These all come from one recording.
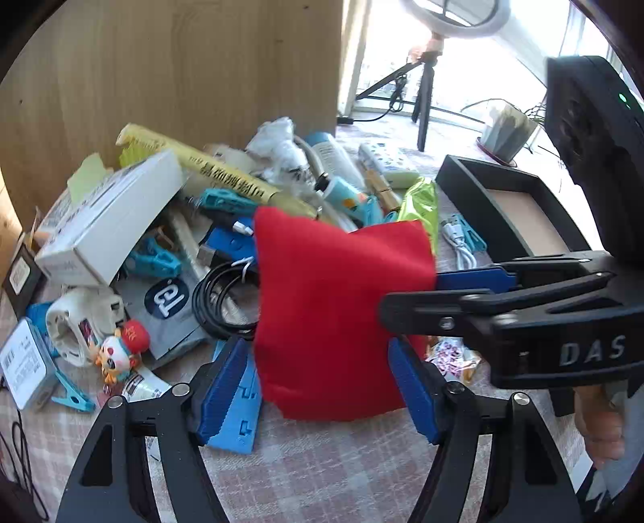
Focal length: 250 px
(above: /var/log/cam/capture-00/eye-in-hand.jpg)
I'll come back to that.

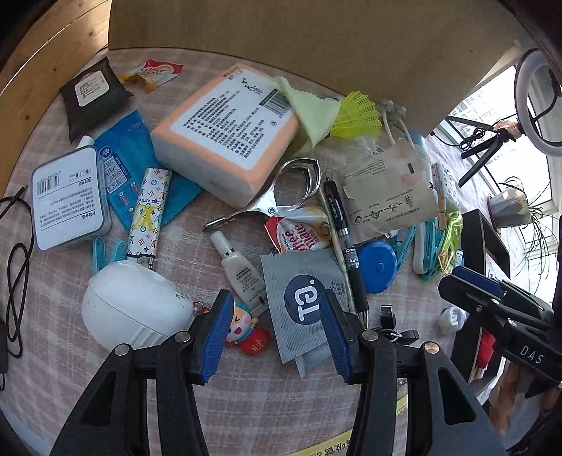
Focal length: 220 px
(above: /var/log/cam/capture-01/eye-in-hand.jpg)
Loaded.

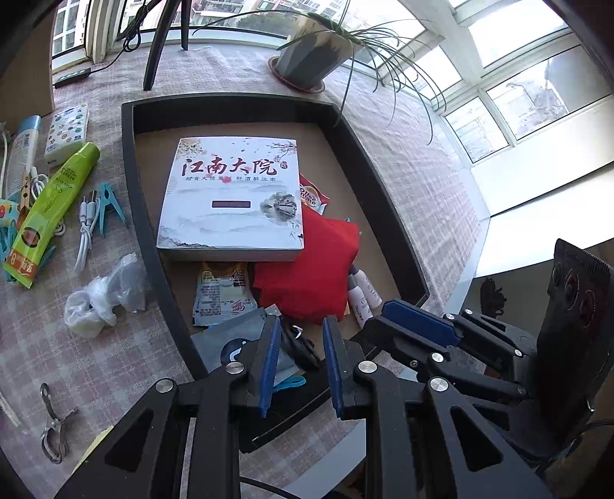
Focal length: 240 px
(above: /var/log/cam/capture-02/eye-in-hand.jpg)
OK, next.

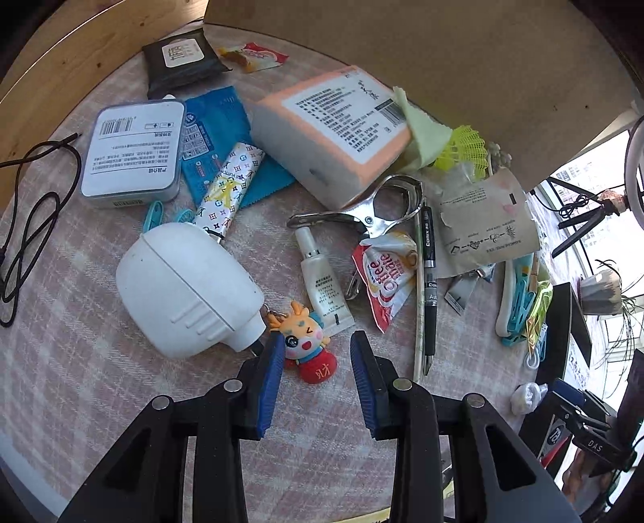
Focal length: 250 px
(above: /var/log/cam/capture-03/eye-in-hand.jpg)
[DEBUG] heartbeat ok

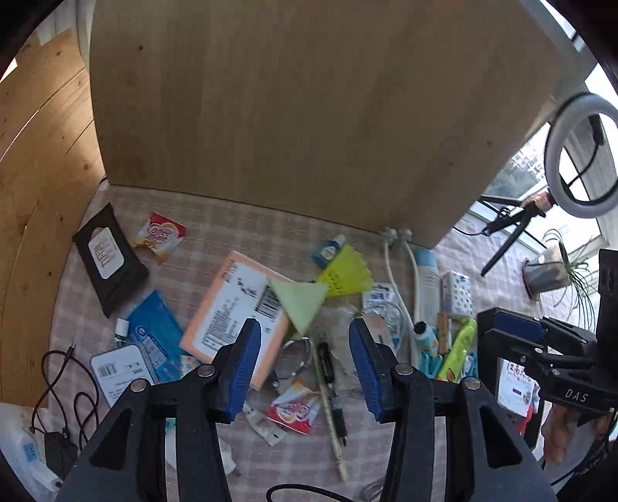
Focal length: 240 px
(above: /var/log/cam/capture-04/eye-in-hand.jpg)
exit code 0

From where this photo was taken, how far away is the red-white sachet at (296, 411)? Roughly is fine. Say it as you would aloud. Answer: Twenty-two centimetres
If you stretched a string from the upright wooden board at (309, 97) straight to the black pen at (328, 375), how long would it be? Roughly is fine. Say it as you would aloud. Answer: Twenty-eight centimetres
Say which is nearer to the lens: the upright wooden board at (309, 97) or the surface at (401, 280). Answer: The upright wooden board at (309, 97)
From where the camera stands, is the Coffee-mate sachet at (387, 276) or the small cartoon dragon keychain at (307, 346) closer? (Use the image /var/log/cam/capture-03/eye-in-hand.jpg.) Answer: The small cartoon dragon keychain
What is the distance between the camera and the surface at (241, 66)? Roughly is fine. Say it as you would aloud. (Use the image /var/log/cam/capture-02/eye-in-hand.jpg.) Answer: Thirty-one centimetres
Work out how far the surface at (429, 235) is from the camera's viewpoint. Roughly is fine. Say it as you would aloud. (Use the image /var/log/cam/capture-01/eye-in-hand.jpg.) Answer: Twenty centimetres
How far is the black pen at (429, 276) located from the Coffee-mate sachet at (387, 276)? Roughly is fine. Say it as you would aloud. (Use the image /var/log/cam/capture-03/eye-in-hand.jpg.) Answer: Four centimetres
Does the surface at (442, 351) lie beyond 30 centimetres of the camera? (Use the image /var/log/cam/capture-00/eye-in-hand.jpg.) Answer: No
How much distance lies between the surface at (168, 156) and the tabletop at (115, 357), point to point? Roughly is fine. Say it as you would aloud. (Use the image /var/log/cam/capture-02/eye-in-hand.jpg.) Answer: Twenty-one centimetres
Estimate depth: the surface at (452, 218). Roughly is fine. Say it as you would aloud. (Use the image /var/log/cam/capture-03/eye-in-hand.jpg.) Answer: Seventeen centimetres
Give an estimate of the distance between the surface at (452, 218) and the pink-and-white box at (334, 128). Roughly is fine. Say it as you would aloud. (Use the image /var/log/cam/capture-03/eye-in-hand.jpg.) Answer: Eleven centimetres
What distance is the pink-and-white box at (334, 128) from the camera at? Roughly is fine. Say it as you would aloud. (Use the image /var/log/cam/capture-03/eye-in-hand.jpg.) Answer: Twelve centimetres
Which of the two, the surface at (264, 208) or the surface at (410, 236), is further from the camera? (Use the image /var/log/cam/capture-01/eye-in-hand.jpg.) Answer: The surface at (410, 236)
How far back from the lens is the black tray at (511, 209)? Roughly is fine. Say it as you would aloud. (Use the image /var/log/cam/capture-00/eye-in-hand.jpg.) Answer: Thirty centimetres
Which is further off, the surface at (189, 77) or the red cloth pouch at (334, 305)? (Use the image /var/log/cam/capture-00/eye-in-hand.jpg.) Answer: The surface at (189, 77)
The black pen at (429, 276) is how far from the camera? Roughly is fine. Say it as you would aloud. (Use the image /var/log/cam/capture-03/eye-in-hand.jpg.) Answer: Seventeen centimetres
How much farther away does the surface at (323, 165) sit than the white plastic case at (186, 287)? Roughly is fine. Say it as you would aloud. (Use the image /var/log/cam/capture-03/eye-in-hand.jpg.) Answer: Five centimetres
